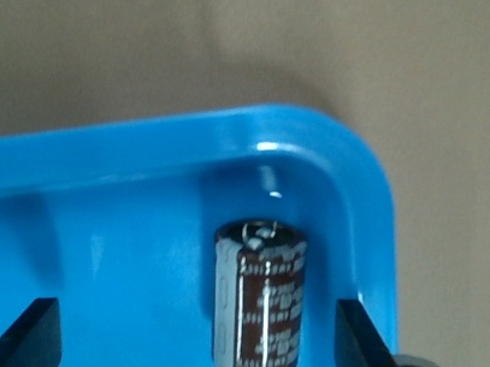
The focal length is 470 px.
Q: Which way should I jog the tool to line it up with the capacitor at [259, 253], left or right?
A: right
